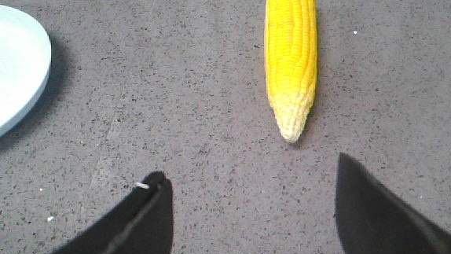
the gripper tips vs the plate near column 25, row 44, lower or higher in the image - lower
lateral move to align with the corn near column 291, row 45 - 0.032m to the right
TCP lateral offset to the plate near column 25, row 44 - 0.232m to the left
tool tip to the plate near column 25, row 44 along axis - 0.287m
